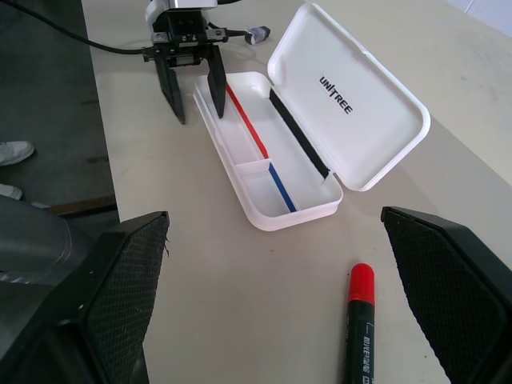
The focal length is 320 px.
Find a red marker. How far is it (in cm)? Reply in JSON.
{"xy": [358, 367], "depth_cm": 19.0}
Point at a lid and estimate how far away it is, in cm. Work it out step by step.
Location: (358, 115)
Edge pixels: (304, 130), (375, 59)
Size in pixels = sqrt((375 - 304)**2 + (130 - 59)**2) = 100 px
Physical size ~ 9.2 cm
Depth = focal length * physical size / size in pixels = 320 * 9.2 / 100 = 29.4 cm
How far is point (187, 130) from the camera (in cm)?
32.0
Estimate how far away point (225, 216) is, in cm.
26.1
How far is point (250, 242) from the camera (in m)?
0.25
